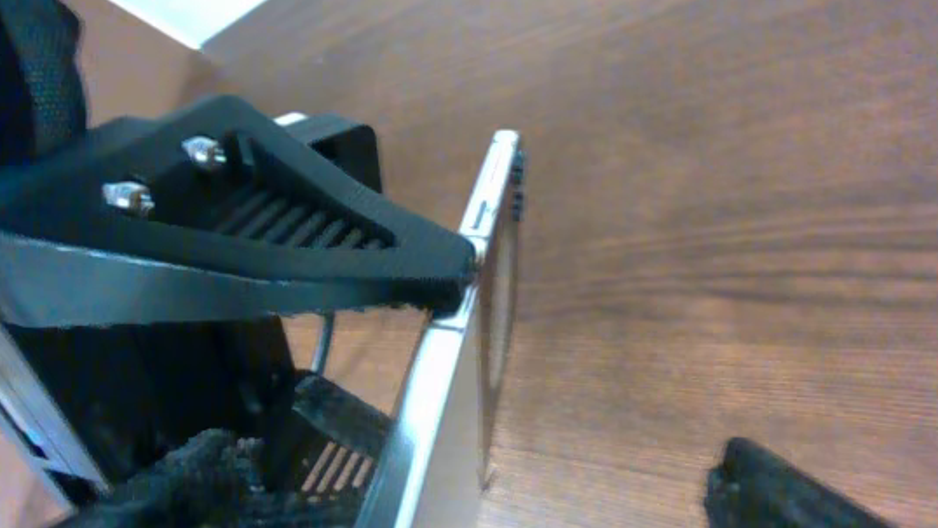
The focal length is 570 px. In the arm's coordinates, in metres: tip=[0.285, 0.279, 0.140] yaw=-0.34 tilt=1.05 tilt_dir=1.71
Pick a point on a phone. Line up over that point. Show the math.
Phone: pixel (447, 377)
Where the gripper would land: (483, 462)
Offset right in the picture ≈ 0.001 m
Offset up in the picture ≈ 0.012 m
Picture right, in the arm's axes = (cos(yaw), sin(yaw)) = (cos(-0.34), sin(-0.34)) = (0.943, -0.333)
Picture up, in the arm's axes = (-sin(yaw), cos(yaw)) = (0.333, 0.943)
Move = offset right * picture right + offset up * picture up = 0.001 * (0.943, -0.333) + 0.012 * (0.333, 0.943) = (0.005, 0.011) m
New position = tip + move = (0.285, 0.279) + (0.005, 0.011) = (0.290, 0.290) m
Length of the move = sqrt(0.005^2 + 0.011^2) = 0.012 m
Lined up before the move (within 0.02 m)? 0.012 < 0.02, so yes
